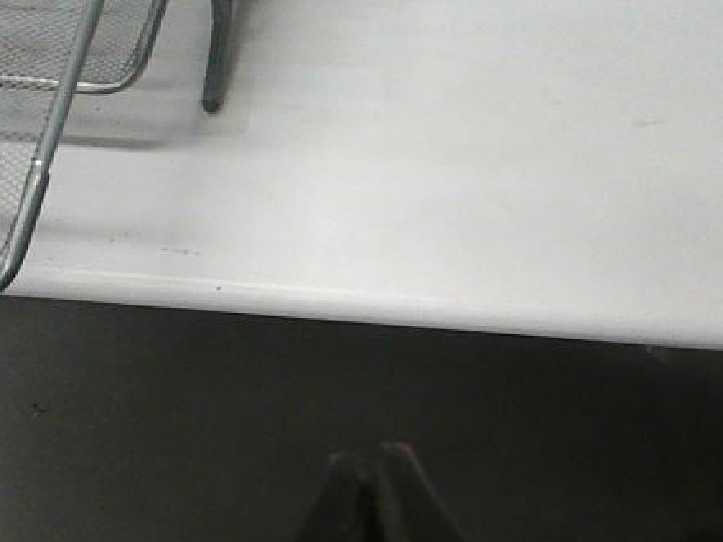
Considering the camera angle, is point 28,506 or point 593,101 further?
point 28,506

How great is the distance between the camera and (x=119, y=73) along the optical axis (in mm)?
416

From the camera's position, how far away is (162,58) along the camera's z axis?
481 millimetres

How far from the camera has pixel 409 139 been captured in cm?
45.2

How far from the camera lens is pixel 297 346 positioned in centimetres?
119.4

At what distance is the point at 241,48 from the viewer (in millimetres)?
484

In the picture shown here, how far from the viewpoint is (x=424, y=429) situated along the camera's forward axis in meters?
1.14

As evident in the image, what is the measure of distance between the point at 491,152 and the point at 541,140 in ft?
0.09

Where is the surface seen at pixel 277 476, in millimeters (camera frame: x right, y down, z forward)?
(-117, 286, 1120)

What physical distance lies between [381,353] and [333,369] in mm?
74

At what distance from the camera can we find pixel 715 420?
1.12 metres

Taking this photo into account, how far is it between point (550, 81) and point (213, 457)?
82.6 centimetres

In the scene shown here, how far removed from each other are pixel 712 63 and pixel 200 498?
88.0cm

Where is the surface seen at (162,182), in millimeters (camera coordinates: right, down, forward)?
(-108, -48, 442)

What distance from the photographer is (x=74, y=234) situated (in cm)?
42.8

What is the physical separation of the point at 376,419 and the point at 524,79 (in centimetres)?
75.3

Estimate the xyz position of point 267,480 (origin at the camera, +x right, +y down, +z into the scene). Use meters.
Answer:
(-0.130, 0.290, 1.119)

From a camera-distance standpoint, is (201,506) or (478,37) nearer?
(478,37)

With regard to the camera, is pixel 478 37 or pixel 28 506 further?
pixel 28 506

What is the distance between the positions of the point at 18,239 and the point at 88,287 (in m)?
0.12

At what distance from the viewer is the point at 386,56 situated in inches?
18.84

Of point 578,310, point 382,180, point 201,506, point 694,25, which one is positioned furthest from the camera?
point 201,506

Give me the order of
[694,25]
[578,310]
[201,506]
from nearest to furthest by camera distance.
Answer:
[578,310] → [694,25] → [201,506]
